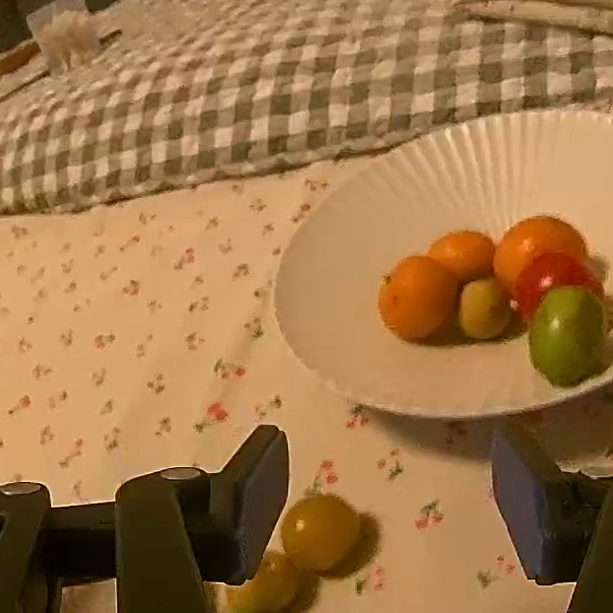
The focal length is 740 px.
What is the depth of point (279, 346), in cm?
37.8
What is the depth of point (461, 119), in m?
0.47
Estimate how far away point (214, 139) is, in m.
0.54
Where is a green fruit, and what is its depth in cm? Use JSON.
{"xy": [567, 332], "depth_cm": 25.0}
